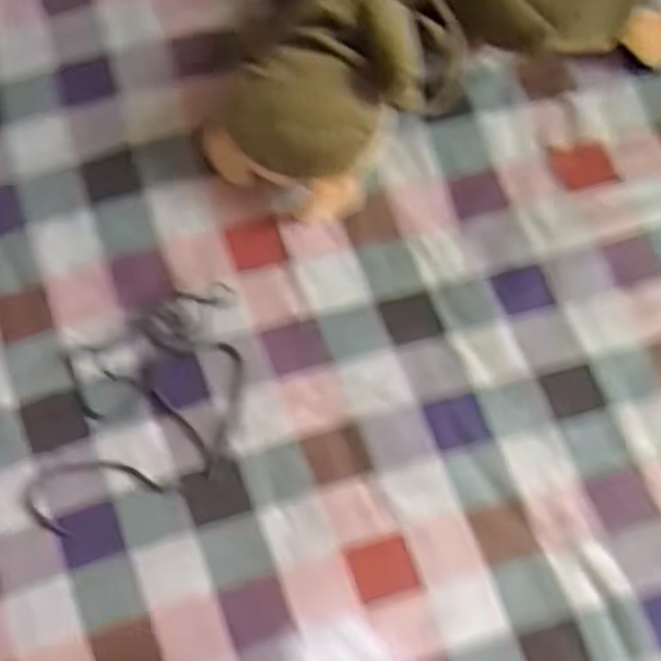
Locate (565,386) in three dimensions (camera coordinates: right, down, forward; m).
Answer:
(0.193, 0.048, 0.696)

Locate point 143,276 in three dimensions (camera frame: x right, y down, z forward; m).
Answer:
(-0.157, -0.044, 0.684)

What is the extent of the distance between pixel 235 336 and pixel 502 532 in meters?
0.266

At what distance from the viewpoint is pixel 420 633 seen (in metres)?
0.617

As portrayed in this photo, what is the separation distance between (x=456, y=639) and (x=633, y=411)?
24.0 centimetres

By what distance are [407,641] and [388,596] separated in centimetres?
3.6

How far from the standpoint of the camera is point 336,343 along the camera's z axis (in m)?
0.688

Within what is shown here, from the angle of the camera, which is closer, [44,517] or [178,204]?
[44,517]

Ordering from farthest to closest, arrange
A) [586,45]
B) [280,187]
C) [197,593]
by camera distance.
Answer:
[586,45]
[280,187]
[197,593]

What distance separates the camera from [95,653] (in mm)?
596

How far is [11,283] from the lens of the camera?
0.673m

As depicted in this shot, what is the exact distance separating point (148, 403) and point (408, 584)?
0.251 meters

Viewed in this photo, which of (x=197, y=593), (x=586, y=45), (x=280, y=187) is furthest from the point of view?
(x=586, y=45)

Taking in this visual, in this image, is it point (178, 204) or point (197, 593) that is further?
point (178, 204)

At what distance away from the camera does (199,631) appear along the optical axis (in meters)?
0.605

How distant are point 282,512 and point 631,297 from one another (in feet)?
1.151

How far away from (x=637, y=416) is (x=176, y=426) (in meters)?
0.378

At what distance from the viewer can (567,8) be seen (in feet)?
2.400

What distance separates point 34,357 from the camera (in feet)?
2.154

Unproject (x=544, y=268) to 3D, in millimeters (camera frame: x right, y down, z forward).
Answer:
(182, -51, 729)

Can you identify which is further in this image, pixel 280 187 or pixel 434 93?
pixel 434 93

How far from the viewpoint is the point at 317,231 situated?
27.98 inches

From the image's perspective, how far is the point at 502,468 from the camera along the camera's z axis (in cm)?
66.8
